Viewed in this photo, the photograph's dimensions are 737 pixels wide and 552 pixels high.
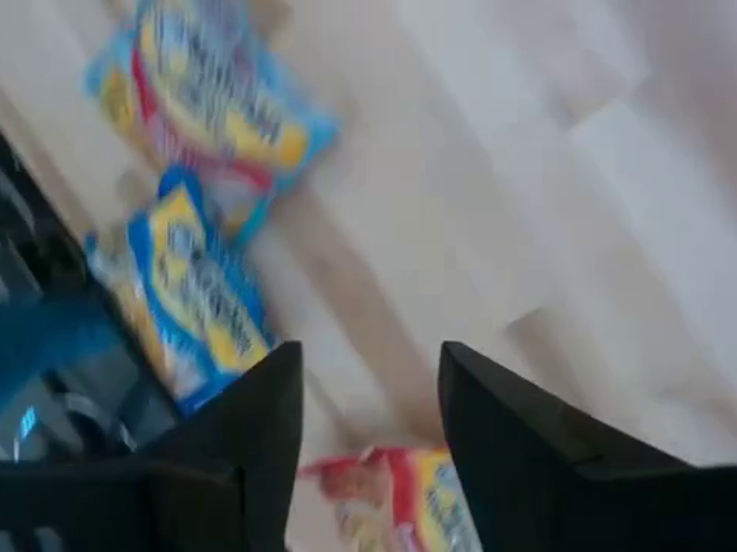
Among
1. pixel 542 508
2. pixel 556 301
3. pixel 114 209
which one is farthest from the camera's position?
pixel 114 209

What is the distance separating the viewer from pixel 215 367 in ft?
1.019

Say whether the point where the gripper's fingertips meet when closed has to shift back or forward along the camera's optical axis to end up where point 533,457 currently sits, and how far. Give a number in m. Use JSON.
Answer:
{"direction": "back", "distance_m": 0.042}

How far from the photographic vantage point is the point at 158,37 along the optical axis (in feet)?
0.856

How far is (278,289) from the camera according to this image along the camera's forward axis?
33.9cm

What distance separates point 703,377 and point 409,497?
0.608 feet

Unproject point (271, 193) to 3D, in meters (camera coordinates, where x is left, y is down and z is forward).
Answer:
(0.061, -0.051, 0.302)

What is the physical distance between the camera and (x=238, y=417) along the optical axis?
0.223ft

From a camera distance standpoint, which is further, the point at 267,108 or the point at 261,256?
the point at 261,256

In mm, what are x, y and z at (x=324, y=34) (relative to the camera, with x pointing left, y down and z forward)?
(27, -145, 295)

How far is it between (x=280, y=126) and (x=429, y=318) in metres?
0.149

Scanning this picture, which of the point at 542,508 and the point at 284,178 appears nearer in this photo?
the point at 542,508

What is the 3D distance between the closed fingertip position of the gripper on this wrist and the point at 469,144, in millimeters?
214

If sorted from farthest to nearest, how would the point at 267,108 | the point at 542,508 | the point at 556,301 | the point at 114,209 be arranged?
the point at 114,209 > the point at 556,301 > the point at 267,108 > the point at 542,508

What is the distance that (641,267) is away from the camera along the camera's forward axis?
0.942 ft

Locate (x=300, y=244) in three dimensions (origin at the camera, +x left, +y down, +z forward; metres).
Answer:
(0.046, -0.021, 0.328)

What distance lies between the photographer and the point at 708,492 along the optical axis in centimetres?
4.1

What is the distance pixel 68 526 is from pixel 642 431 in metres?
0.338

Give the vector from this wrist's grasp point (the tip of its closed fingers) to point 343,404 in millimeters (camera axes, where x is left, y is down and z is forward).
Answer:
(20, 71, 239)

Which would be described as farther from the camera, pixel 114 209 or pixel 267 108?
pixel 114 209

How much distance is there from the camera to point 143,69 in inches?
10.72

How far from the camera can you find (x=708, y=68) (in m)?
0.260

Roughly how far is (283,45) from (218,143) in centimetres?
7.8

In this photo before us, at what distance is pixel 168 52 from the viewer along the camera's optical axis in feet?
0.862

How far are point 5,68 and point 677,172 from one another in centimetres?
45.1

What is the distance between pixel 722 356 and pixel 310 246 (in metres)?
0.245

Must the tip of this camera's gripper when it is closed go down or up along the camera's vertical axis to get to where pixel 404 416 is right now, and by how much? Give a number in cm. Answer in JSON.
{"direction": "down", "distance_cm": 7.7}
